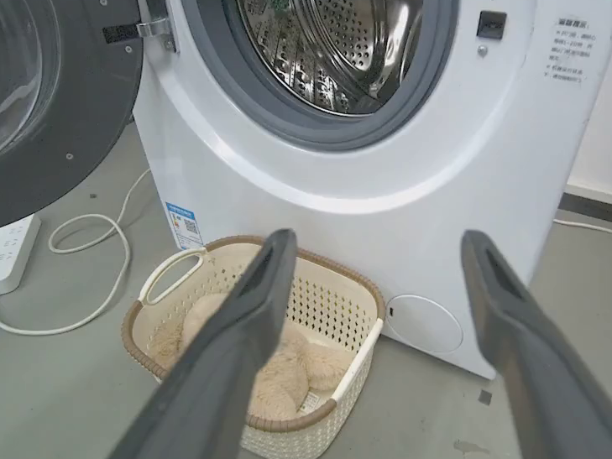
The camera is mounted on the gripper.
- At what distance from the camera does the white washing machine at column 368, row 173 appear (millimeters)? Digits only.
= 494
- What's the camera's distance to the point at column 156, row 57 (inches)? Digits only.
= 22.9
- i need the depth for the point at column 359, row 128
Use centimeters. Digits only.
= 46.9
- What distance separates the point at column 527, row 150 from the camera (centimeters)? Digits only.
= 35.1
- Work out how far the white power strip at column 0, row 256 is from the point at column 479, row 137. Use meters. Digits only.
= 0.913
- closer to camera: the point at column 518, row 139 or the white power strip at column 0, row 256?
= point at column 518, row 139
